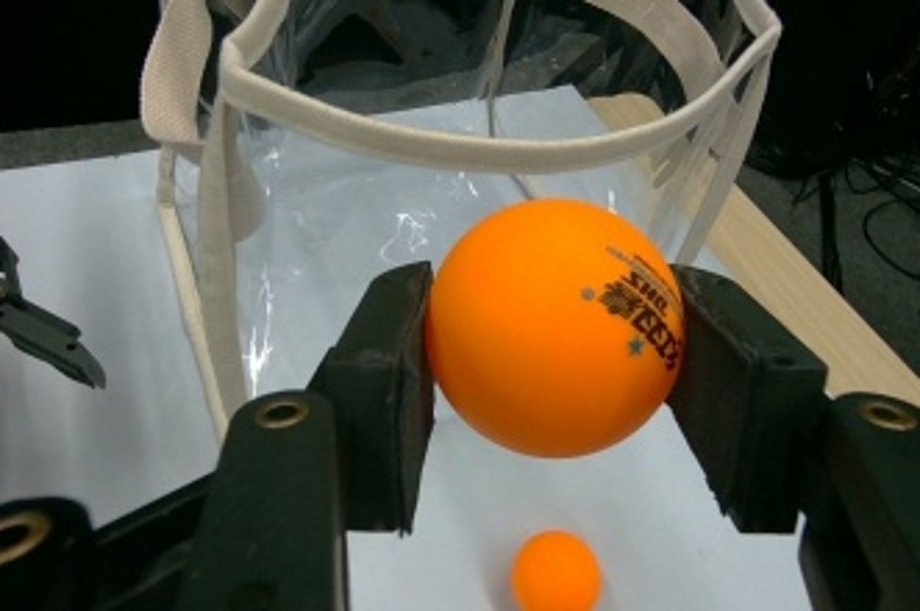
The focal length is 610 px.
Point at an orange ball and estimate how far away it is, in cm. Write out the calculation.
Pixel: (554, 565)
Opposite edges: (512, 570), (598, 570)
Apparent span = 598 - 512 = 86 px
True span ~ 3.8 cm
Distance = focal length * true span / apparent span = 610 * 3.8 / 86 = 27.0 cm
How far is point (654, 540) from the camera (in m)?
0.309
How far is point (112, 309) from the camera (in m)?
0.339
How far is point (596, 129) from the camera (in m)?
0.522
